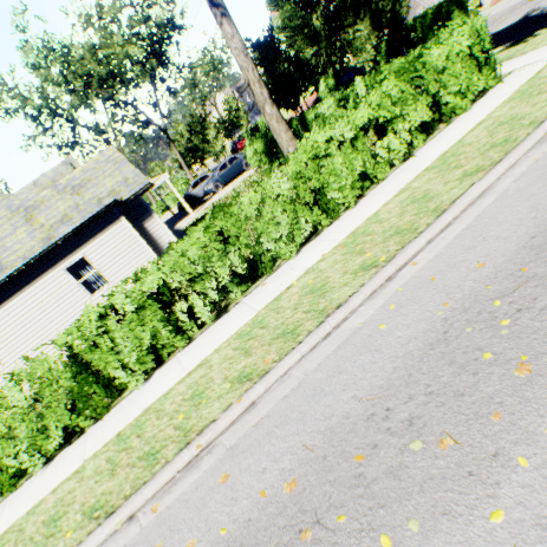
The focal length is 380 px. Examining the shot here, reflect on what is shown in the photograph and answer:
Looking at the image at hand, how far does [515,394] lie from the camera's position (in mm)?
3068

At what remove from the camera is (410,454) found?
316cm

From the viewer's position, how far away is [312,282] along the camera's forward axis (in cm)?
693

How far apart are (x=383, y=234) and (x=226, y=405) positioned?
4042 mm

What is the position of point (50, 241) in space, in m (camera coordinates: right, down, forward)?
(-8.49, -1.16, 14.86)

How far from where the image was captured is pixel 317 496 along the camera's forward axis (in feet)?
11.0

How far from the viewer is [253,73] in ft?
47.4

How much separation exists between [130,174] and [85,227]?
3092 millimetres

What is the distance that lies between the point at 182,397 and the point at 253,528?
308 cm

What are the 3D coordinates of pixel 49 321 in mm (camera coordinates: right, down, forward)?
(-8911, 1982, 15227)

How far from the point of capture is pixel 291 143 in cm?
1528

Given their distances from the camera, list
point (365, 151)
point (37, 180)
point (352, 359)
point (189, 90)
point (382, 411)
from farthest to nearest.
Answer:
point (189, 90)
point (37, 180)
point (365, 151)
point (352, 359)
point (382, 411)

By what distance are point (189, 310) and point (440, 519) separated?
6977mm

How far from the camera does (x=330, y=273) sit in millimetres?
6822

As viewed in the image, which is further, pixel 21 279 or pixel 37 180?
pixel 37 180

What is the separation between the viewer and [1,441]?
22.2ft

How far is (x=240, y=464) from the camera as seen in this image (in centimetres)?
429

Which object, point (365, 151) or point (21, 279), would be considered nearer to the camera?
point (365, 151)

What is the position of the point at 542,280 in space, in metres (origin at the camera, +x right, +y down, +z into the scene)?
(2.87, 0.08, 3.94)

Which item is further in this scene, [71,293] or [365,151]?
[71,293]

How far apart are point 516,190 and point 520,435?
423 centimetres

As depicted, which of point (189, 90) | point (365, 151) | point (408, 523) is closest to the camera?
point (408, 523)

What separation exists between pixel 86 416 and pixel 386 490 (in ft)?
21.6
